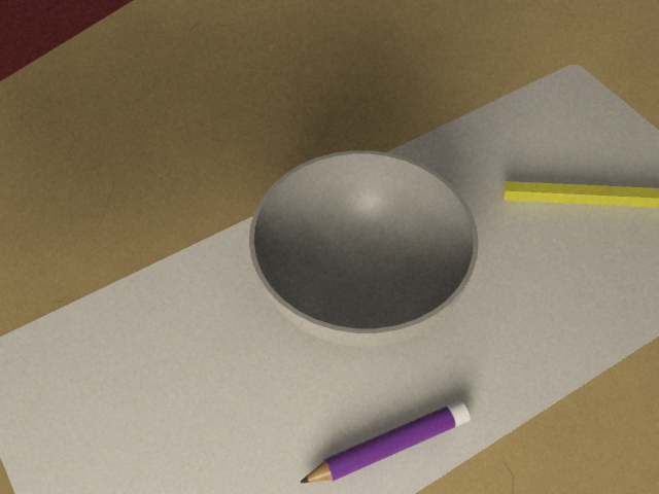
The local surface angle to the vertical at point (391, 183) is 19 deg.
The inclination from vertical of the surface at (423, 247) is 45 deg.
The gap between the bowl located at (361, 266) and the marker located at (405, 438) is 4.5 centimetres.
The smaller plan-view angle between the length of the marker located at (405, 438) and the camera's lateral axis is 24 deg.
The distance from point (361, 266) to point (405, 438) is 12.7 centimetres.
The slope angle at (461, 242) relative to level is 73 deg.
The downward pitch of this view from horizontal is 54 deg.
